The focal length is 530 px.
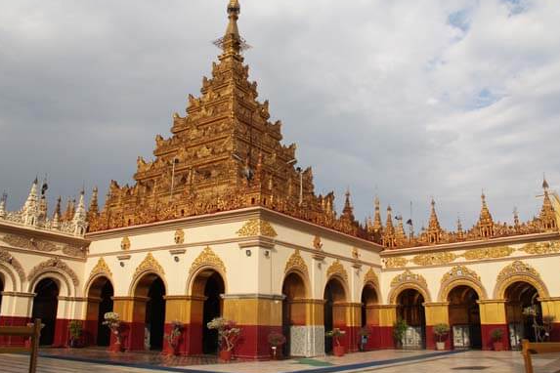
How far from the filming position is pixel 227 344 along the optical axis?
1878cm

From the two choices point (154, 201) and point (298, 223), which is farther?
point (154, 201)

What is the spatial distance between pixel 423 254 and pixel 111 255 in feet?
49.5

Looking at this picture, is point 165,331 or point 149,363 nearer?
point 149,363

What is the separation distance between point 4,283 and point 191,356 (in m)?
8.44

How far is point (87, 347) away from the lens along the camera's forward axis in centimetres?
2379

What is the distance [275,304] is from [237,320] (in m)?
1.50

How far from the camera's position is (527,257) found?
77.9 ft

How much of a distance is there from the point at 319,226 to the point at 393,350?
26.8 feet

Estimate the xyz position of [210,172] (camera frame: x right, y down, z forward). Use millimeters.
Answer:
(-3565, -729, 27119)

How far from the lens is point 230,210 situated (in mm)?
19969

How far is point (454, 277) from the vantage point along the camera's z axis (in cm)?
2555

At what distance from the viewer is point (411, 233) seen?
2756 cm

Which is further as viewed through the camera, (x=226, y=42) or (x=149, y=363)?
(x=226, y=42)

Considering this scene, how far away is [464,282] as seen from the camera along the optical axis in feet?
82.8

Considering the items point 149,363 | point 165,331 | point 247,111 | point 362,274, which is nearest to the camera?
point 149,363

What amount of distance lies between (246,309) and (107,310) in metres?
11.8

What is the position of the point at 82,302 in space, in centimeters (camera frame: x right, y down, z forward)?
(-906, 531, 2419)

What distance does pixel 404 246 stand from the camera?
89.9ft

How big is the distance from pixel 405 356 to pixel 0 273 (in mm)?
16665

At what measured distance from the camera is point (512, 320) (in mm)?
25799

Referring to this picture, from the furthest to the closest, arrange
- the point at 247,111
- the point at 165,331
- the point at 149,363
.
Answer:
the point at 247,111, the point at 165,331, the point at 149,363

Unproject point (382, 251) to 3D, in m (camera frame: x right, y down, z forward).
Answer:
(5.37, 3.40, 27.83)
